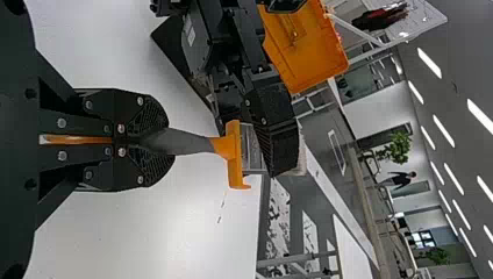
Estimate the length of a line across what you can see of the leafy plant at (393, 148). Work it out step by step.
Real size ≈ 75.3 cm
Edges: (391, 159), (397, 132)
Size in pixels = √((397 − 391)² + (159 − 132)²) = 28 px
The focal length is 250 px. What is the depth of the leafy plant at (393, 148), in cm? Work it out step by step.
Depth = focal length × real size / size in pixels = 250 × 75.3 / 28 = 672.3 cm
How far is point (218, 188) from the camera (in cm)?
53.3
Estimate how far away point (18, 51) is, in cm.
10.8
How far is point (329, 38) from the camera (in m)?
0.65
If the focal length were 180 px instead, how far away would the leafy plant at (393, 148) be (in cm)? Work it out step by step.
Depth = focal length × real size / size in pixels = 180 × 75.3 / 28 = 484.1 cm
